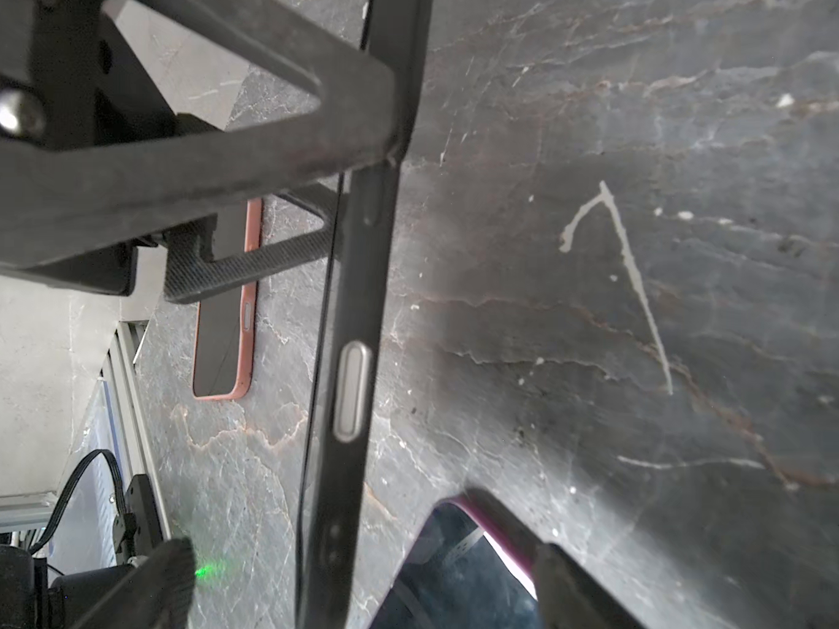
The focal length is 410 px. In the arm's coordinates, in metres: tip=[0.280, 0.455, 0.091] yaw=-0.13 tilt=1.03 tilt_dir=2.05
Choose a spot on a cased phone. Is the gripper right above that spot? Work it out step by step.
Cased phone: at (352, 363)
Spot straight below the gripper: (497, 528)
Offset right in the image ~ 0.018 m (measured parallel to the ground, though from here the point appears left of the landing spot)
Offset up in the image ~ 0.037 m
Image right, in the arm's axes = (cos(yaw), sin(yaw)) = (cos(-0.13), sin(-0.13)) = (0.992, -0.130)
Image up, in the arm's axes = (-sin(yaw), cos(yaw)) = (0.130, 0.992)
Move = offset right * image right + offset up * image up = 0.018 * (0.992, -0.130) + 0.037 * (0.130, 0.992) = (0.023, 0.034) m
Target = tip + move = (0.280, 0.455) + (0.023, 0.034) = (0.303, 0.489) m
Length of the move = sqrt(0.023**2 + 0.034**2) = 0.041 m
Lined up (within 0.02 m)? 0.041 >= 0.02, so no
